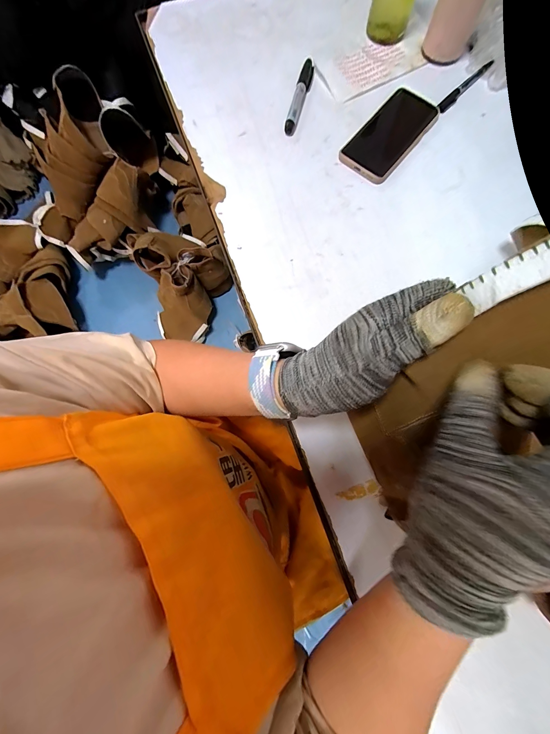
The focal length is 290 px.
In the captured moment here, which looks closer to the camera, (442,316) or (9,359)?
(442,316)

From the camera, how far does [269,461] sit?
535 mm

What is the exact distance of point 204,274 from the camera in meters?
1.087

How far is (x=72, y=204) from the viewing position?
45.53 inches

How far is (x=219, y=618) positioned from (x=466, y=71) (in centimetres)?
80.1

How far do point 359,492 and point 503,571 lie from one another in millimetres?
209

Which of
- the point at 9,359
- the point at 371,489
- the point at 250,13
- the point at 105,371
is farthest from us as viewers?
the point at 250,13

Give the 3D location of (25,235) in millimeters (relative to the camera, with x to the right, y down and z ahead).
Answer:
(-966, -505, 1181)

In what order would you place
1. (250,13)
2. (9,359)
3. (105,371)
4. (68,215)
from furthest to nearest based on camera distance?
(68,215) > (250,13) > (105,371) > (9,359)

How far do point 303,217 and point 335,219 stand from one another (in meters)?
0.046

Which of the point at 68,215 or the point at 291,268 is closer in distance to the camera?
the point at 291,268

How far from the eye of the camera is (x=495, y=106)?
0.467m

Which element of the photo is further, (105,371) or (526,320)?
(105,371)

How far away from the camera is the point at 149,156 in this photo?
4.076ft

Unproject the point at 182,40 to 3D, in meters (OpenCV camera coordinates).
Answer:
(-0.152, -0.542, 0.503)

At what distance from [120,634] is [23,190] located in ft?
6.054

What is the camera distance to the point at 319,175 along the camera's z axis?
435mm

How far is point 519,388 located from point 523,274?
0.058 m

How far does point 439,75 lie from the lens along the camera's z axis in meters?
0.486

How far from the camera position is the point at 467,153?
0.441 meters

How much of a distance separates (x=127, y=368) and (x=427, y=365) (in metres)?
0.253

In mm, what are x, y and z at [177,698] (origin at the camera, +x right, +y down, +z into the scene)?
(-49, 169, 148)

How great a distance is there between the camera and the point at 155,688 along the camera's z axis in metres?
0.144
